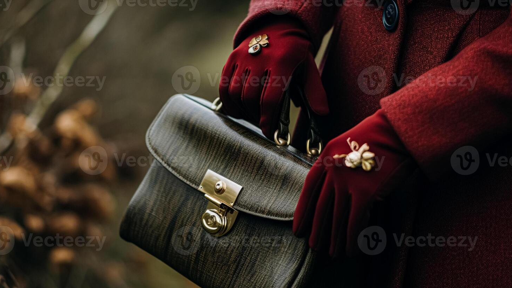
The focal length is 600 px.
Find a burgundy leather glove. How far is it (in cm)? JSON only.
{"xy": [349, 184], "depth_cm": 60.2}
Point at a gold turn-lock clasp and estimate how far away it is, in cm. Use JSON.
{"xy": [218, 203], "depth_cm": 72.0}
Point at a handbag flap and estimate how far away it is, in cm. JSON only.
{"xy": [228, 155], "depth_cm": 73.3}
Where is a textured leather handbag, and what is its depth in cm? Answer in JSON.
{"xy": [234, 215], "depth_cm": 71.3}
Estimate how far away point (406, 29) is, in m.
0.660
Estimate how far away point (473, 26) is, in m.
0.626
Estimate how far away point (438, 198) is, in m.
0.646
